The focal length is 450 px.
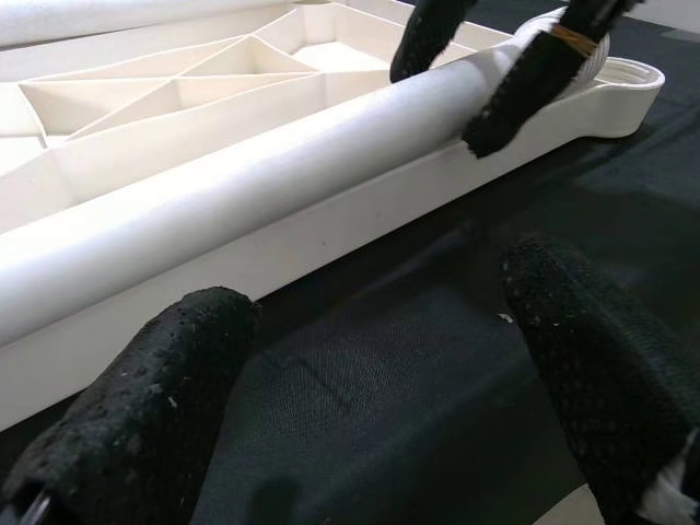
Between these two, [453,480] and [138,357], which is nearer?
[138,357]

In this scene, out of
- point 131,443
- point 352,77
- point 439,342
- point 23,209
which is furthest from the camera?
point 352,77

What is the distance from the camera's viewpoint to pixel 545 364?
0.260 ft

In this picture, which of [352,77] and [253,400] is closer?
[253,400]

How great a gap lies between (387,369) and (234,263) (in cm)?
6.4

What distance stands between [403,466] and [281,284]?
0.266ft

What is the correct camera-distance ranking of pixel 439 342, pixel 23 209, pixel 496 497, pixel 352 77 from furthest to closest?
pixel 352 77 → pixel 23 209 → pixel 439 342 → pixel 496 497

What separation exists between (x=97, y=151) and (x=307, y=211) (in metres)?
0.13

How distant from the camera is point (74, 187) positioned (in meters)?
0.21

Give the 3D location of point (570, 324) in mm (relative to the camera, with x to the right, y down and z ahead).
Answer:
(36, 10, 73)

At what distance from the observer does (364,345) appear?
0.16 m

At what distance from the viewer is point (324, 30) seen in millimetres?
394

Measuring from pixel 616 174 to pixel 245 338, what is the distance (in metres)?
0.23

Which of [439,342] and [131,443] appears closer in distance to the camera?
[131,443]

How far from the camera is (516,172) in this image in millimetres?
245

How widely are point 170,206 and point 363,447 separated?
9.3 cm

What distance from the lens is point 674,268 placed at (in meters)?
0.19

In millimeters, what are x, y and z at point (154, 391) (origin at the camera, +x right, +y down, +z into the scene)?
(-27, 18, 62)

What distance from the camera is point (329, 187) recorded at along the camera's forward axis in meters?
0.16

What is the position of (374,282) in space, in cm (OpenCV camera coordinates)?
(1.0, 0.8, 18.3)

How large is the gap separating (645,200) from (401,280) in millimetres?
142

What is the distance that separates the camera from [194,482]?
0.225ft

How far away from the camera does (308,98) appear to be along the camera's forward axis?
269 millimetres
